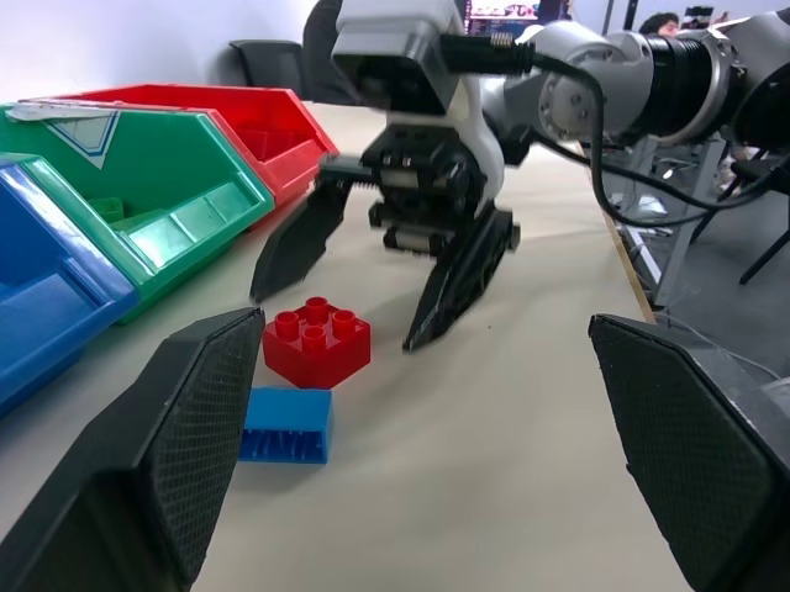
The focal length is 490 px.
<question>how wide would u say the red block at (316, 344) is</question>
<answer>Around 40 mm</answer>
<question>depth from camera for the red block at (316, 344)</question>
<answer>Around 185 mm</answer>
